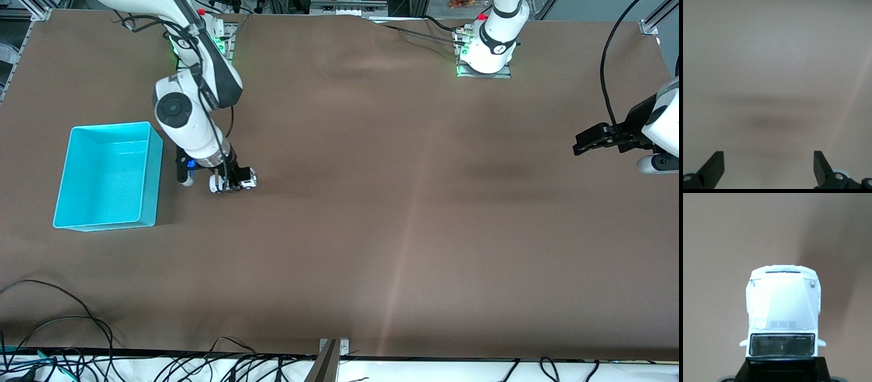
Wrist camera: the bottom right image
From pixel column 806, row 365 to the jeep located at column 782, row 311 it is 3.9 centimeters.
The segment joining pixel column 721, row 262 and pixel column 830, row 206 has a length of 16.5 centimeters.
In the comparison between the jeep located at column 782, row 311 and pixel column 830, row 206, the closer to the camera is the jeep located at column 782, row 311.
